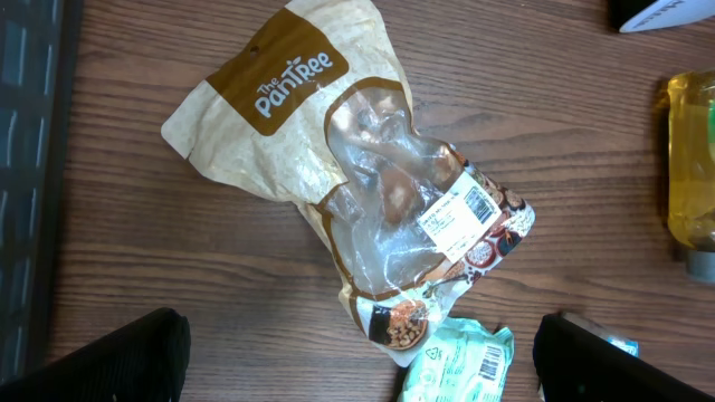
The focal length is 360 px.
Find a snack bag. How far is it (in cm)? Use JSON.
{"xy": [292, 128], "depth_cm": 19.9}
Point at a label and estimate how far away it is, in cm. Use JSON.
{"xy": [460, 217], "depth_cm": 23.3}
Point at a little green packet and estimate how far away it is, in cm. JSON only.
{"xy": [463, 361], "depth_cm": 25.8}
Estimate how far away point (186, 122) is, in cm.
21.9
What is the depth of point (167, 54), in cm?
23.0
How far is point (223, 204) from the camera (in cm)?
24.3
